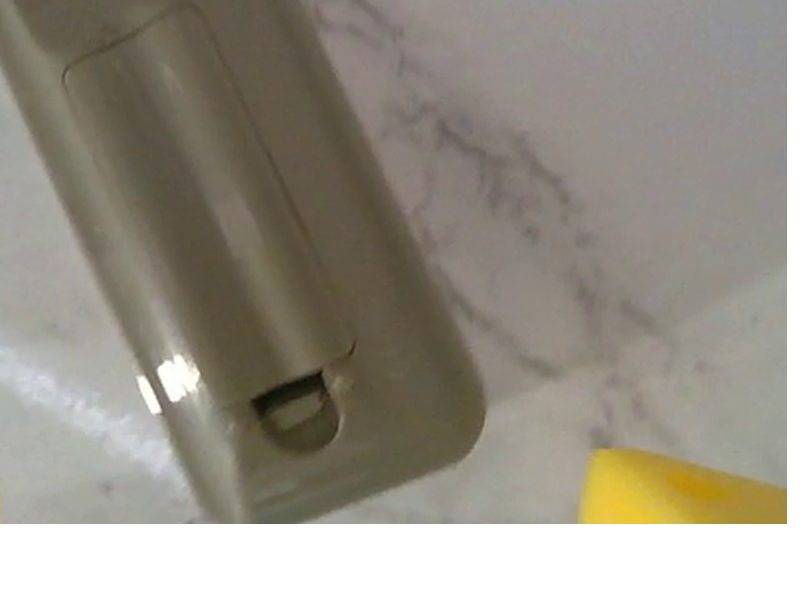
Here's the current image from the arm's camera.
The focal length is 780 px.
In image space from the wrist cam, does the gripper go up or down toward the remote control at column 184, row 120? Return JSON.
{"result": "up"}

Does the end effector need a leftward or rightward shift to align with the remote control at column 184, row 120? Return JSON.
{"result": "left"}

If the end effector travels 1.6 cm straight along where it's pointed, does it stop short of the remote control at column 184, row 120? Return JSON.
{"result": true}

